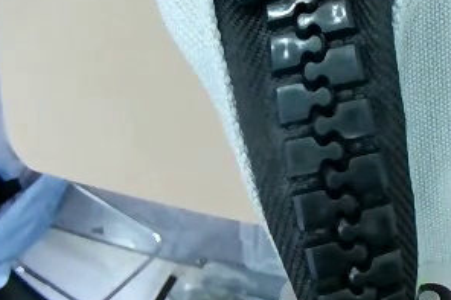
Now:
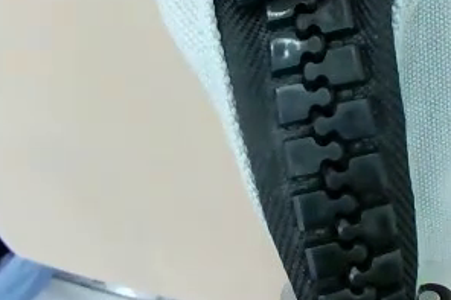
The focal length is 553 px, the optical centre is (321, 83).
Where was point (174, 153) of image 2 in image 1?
hidden
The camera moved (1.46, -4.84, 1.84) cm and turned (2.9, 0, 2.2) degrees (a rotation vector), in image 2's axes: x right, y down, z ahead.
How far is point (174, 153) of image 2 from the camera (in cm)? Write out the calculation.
In image 1: hidden, so can't triangulate
Depth ~ 39.9 cm
